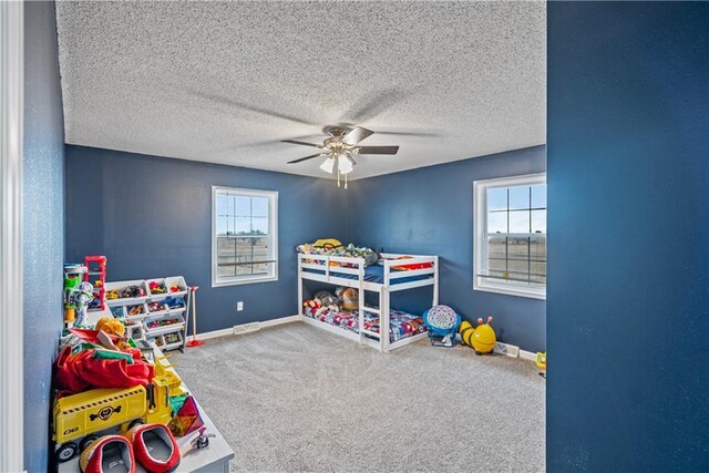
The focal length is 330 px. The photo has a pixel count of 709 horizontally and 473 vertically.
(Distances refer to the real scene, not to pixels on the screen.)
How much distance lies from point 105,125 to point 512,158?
13.1 ft

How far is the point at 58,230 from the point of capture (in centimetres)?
211

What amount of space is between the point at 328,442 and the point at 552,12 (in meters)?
2.52

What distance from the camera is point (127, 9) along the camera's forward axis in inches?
54.5

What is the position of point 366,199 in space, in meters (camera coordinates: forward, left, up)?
(5.55, -0.19, 0.61)

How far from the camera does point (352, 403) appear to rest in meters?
2.68

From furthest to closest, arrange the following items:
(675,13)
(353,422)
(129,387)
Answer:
(353,422)
(129,387)
(675,13)

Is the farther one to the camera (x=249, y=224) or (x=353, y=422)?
(x=249, y=224)

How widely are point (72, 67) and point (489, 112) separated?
105 inches

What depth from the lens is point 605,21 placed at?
942 millimetres

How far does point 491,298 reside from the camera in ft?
13.0

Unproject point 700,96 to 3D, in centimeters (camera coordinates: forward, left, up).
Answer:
(75, -77, 31)

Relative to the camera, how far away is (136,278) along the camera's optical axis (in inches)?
152

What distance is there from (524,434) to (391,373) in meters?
1.24

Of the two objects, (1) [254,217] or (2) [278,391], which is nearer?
(2) [278,391]

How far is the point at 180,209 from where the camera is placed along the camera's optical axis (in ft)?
13.5

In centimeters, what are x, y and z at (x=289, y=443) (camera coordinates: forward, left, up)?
(221, 43, -137)

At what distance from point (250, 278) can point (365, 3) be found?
3984mm

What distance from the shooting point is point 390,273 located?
403 centimetres

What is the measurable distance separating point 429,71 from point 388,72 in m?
0.23

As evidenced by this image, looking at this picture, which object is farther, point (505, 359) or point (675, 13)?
point (505, 359)

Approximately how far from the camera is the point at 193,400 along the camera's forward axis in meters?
1.41

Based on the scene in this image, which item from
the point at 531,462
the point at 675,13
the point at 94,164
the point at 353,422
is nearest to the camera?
the point at 675,13
